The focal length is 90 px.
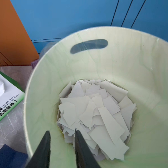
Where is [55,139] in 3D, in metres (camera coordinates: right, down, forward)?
(-0.068, 0.121, 0.211)

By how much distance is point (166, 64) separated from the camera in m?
0.201

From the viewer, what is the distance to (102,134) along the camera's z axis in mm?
302

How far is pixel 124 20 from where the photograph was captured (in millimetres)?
358

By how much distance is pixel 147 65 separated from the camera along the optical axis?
0.230 m

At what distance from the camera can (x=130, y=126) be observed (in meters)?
0.317

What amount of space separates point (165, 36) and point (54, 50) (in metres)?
0.456

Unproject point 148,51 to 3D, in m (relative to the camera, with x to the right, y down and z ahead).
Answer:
(0.121, -0.059, 0.214)

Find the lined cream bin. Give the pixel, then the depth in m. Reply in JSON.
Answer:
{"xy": [149, 72], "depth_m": 0.236}

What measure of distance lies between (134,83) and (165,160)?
0.154m

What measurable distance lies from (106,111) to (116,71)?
124 mm

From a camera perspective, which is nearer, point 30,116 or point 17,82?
point 30,116

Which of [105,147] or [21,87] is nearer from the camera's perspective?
[105,147]

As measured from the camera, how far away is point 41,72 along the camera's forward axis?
17.1 centimetres

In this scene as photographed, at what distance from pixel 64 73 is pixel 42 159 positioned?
0.733ft

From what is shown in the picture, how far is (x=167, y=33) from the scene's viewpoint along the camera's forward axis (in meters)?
0.427

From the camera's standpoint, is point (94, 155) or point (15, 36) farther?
point (15, 36)

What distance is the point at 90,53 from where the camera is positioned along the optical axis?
0.254 meters
